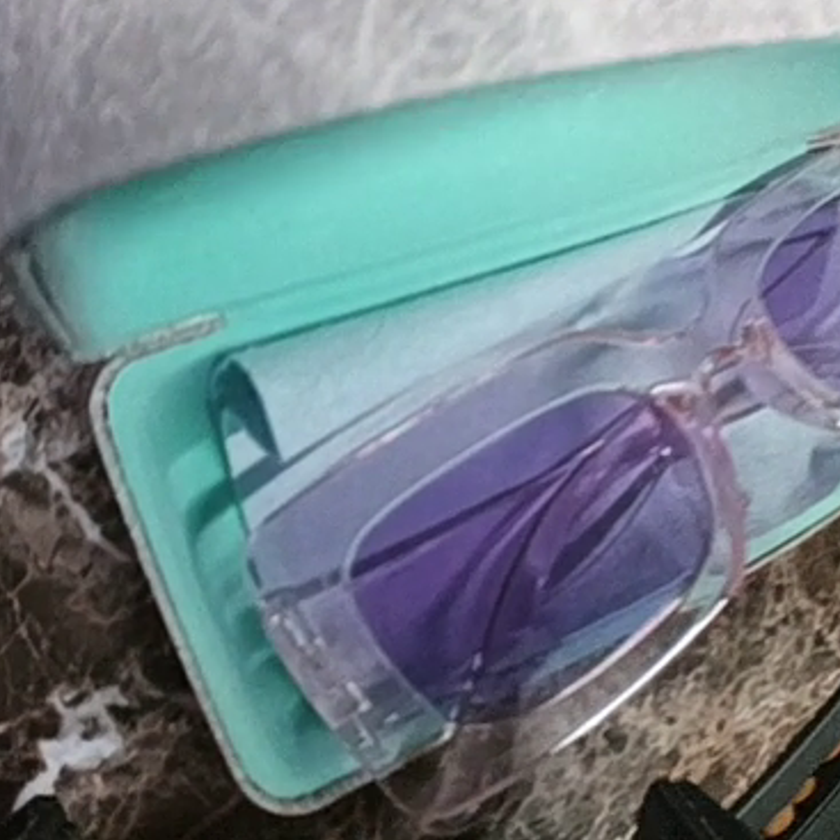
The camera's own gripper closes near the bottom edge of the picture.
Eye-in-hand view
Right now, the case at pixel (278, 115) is 0.089 m from the gripper tips.
